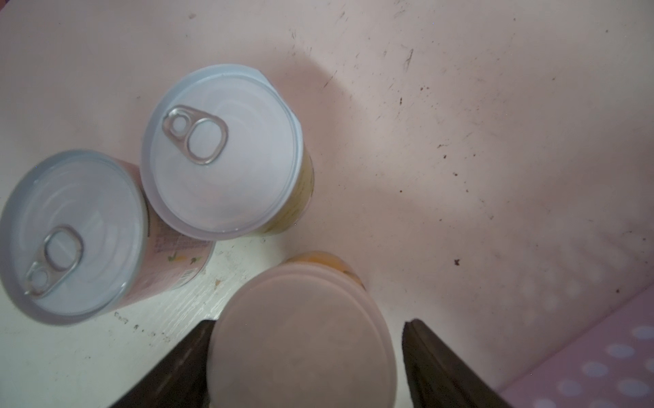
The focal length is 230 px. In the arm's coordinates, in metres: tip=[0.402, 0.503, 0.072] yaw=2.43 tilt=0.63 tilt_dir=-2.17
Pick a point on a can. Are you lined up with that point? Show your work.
Can: pixel (228, 167)
Where the gripper would land if it went straight down: (317, 333)
Offset right in the picture ≈ -0.041 m
Offset up in the picture ≈ 0.066 m
Picture right, in the arm's axes = (cos(yaw), sin(yaw)) = (cos(2.43), sin(2.43)) = (-0.757, 0.653)
Picture up, in the arm's axes = (-sin(yaw), cos(yaw)) = (-0.653, -0.757)
Move = offset right × picture right + offset up × picture up = -0.041 × (-0.757, 0.653) + 0.066 × (-0.653, -0.757) = (-0.012, -0.077) m
Target = tip + move = (0.402, 0.503) + (-0.012, -0.077) = (0.390, 0.426) m
Length of the move = √((-0.012)² + (-0.077)²) = 0.078 m
Lined up (within 0.02 m)? 0.078 ≥ 0.02, so no
